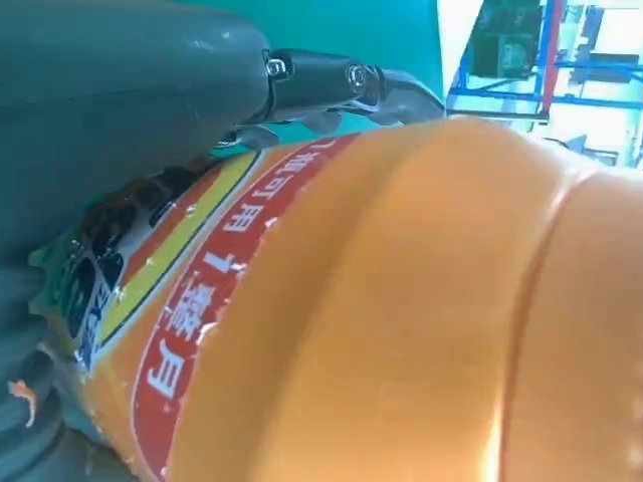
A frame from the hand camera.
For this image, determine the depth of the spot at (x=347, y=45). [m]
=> 0.598 m, roughly.
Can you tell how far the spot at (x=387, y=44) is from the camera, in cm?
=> The camera is 71.5 cm from the spot at (x=387, y=44).
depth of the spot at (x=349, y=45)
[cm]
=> 60.2 cm.
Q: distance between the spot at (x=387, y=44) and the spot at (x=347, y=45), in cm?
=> Just about 14.9 cm.
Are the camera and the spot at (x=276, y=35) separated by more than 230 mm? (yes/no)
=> yes
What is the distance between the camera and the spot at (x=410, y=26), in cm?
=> The camera is 78.2 cm from the spot at (x=410, y=26).
